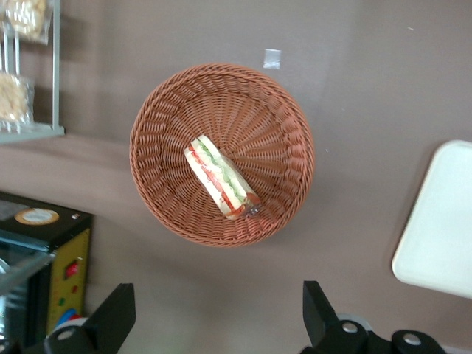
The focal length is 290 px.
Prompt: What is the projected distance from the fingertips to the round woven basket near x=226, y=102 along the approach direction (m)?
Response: I'd say 0.336 m.

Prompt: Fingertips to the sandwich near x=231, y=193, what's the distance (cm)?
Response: Around 24.3 cm, I'd say.

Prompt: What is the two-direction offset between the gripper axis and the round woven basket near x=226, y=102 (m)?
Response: Go 0.005 m to the left and 0.128 m up.

